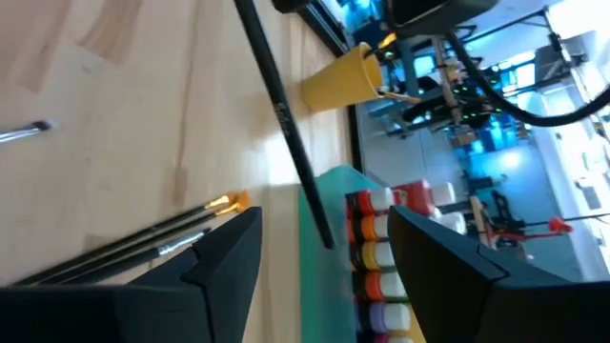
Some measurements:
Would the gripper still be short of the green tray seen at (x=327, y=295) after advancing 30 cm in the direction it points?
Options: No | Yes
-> No
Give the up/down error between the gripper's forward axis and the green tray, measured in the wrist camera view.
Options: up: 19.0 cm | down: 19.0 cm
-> down: 19.0 cm
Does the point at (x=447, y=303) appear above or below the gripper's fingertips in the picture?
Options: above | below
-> below
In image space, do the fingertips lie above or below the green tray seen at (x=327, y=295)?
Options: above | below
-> above
